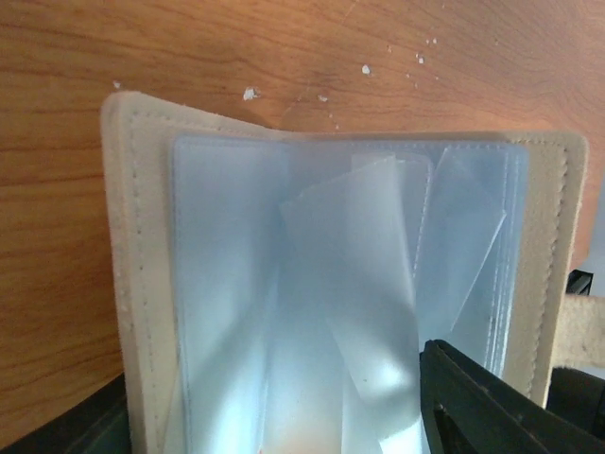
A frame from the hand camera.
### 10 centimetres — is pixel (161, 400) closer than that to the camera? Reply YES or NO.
YES.

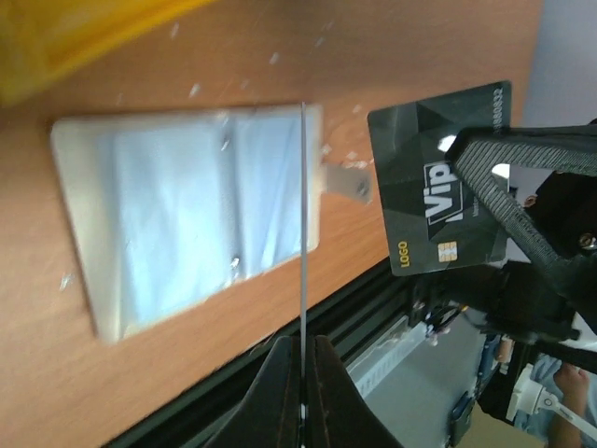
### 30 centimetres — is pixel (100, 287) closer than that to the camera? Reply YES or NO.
YES.

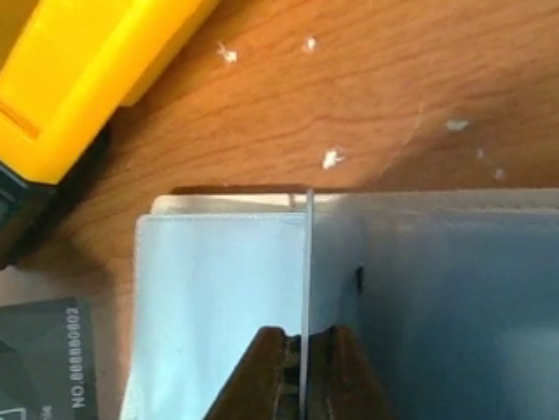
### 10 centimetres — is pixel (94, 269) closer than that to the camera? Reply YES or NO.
NO.

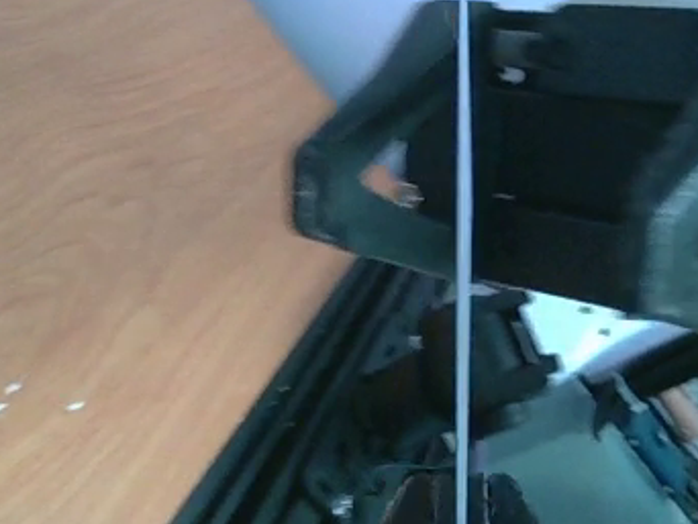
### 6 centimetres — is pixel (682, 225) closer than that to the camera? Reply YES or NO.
NO.

